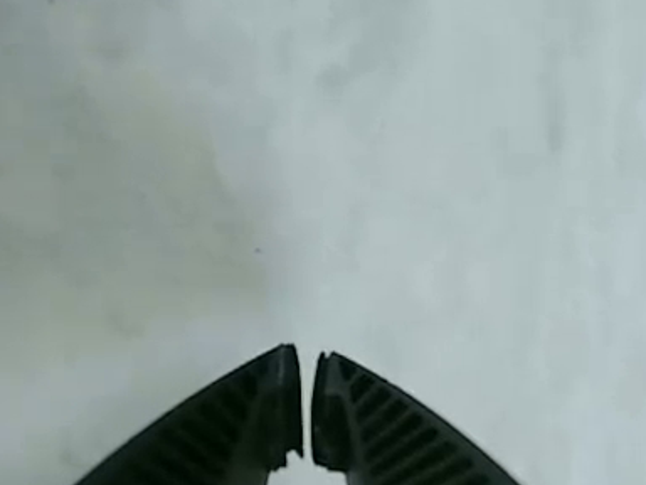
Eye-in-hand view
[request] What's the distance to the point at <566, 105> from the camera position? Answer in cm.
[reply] 14.3 cm
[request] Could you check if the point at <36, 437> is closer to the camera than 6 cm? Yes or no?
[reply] no
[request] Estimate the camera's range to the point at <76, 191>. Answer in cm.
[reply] 14.2 cm
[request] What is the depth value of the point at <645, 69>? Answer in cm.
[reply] 14.3 cm
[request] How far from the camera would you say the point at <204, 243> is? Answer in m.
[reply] 0.145 m
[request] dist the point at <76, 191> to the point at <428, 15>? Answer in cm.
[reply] 7.2 cm
